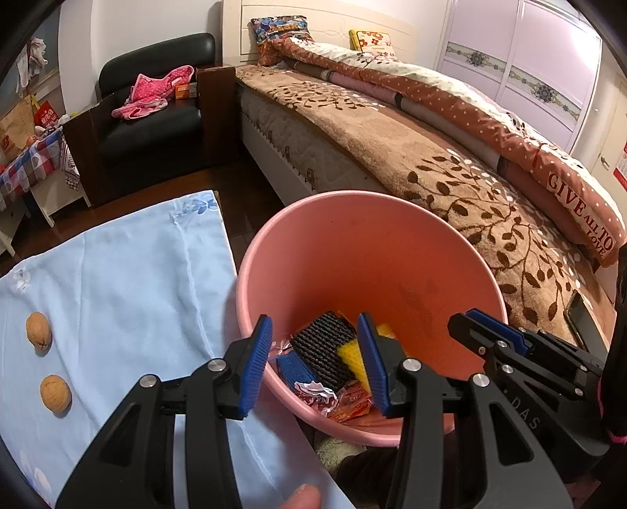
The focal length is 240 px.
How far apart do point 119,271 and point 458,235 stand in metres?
0.347

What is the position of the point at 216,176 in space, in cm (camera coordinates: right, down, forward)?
(-49.9, -41.7, 111.1)

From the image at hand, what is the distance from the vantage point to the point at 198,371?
71 mm

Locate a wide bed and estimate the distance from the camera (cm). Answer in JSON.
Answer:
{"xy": [392, 129], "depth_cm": 43.4}

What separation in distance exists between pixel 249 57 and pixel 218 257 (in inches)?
66.95

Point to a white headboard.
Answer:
(313, 15)

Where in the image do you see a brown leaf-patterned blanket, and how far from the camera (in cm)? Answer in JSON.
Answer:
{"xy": [450, 188], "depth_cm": 30.8}

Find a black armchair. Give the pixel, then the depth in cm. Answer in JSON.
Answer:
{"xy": [153, 117], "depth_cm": 82.0}

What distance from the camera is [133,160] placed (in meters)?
0.855

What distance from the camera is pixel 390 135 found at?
0.410 metres

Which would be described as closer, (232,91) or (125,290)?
(125,290)

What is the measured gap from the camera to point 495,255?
244mm

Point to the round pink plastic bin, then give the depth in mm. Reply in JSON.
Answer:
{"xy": [298, 251], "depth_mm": 226}

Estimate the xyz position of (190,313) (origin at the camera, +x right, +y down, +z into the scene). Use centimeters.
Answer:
(-9.8, 4.4, 16.9)

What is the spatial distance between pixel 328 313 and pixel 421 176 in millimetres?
247

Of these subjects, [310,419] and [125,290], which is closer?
[310,419]

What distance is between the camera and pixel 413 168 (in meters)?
0.340

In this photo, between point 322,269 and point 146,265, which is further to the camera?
point 322,269

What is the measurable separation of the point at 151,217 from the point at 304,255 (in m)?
0.179

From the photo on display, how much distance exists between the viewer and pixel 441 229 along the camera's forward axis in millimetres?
228

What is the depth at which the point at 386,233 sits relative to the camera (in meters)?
0.256

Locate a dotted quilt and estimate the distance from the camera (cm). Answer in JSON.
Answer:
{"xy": [470, 101], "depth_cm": 35.4}

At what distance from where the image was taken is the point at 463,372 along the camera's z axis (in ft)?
0.592
